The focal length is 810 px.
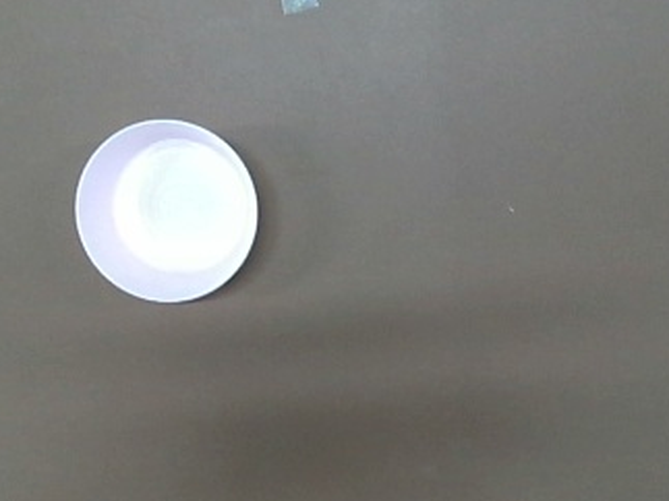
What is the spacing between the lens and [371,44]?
542 mm

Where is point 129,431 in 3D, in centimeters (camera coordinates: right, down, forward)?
(-15.0, 13.2, 58.4)

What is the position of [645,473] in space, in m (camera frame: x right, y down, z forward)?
(0.220, 0.158, 0.581)

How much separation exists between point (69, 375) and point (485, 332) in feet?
0.986

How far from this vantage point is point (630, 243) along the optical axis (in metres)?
0.559

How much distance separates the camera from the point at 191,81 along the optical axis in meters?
0.548

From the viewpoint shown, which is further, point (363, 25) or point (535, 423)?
point (535, 423)

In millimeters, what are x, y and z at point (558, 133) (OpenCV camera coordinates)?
(152, -80, 549)

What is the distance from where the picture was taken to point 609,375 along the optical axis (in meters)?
0.572

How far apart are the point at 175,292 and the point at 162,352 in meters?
0.056

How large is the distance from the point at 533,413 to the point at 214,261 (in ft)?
0.818

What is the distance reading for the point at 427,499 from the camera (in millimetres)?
587

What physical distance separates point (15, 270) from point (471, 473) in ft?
1.174

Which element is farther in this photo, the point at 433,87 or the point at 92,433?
the point at 92,433

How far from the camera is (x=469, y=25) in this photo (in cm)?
53.9

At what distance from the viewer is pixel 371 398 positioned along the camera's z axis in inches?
22.72

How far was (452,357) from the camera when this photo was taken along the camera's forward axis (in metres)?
0.572

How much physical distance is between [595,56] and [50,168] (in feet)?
1.256

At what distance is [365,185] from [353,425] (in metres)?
0.172

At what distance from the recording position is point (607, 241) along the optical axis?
0.558 meters

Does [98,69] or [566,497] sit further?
[566,497]
